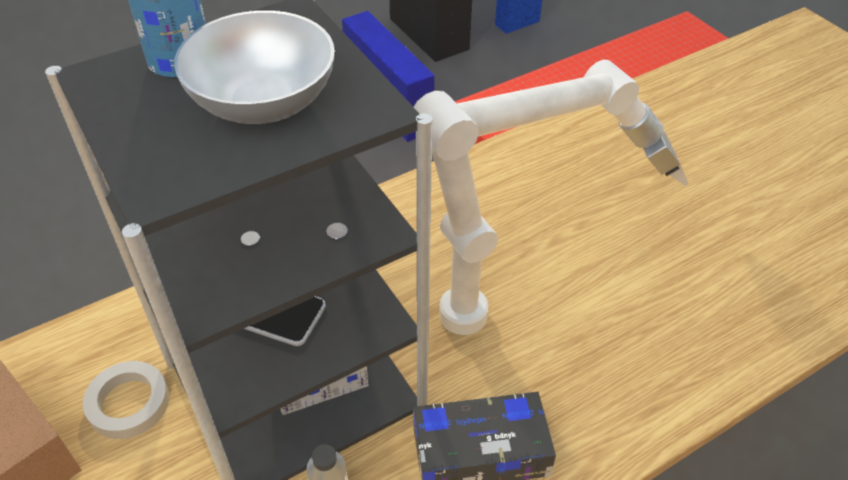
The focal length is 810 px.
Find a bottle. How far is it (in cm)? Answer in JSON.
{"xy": [326, 464], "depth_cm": 99.8}
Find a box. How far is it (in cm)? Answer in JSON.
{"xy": [484, 439], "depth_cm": 107.5}
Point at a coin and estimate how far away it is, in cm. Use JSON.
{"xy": [337, 231], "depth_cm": 91.3}
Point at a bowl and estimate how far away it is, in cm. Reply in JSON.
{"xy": [255, 65], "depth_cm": 81.8}
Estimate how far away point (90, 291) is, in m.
2.35
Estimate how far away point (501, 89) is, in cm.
211.3
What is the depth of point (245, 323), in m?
0.83
